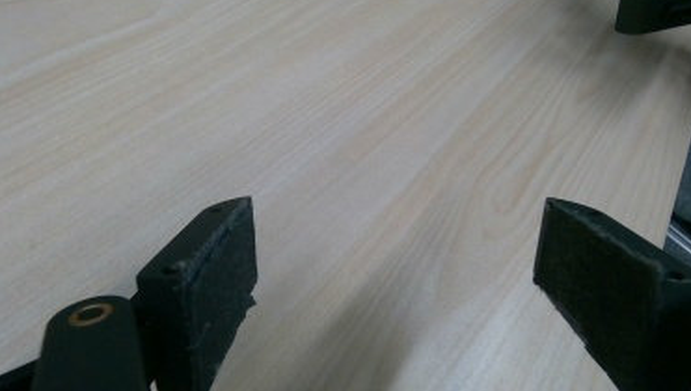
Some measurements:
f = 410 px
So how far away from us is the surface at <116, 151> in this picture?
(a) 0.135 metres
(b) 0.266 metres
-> a
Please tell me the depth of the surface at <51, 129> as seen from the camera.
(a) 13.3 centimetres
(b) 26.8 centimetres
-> a
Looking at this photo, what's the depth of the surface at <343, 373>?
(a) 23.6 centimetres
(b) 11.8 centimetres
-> b
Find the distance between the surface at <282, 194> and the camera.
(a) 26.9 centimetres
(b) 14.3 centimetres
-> b
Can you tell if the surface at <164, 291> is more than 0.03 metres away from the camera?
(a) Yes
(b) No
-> a
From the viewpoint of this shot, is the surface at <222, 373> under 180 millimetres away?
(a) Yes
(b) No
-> a
